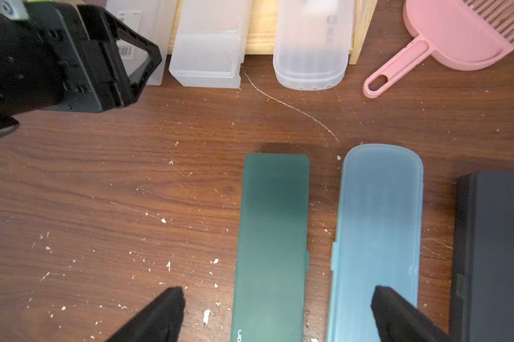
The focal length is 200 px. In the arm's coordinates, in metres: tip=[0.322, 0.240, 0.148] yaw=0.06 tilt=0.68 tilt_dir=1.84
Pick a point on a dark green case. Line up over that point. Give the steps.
Dark green case: pixel (272, 237)
Spot straight below the gripper: (287, 261)
Offset right in the picture ~ -0.016 m
Offset up in the picture ~ 0.021 m
Picture right, in the arm's axes = (cos(yaw), sin(yaw)) = (cos(0.06), sin(0.06)) = (0.998, 0.060)
Picture up, in the arm's axes = (-sin(yaw), cos(yaw)) = (-0.060, 0.998)
Move = offset right * picture right + offset up * picture up = -0.016 * (0.998, 0.060) + 0.021 * (-0.060, 0.998) = (-0.017, 0.020) m
Target = tip + move = (0.322, 0.240) + (-0.017, 0.020) = (0.305, 0.260) m
Distance to move = sqrt((-0.017)**2 + 0.020**2) = 0.026 m
Lined up before the move (within 0.02 m)? 0.026 >= 0.02, so no
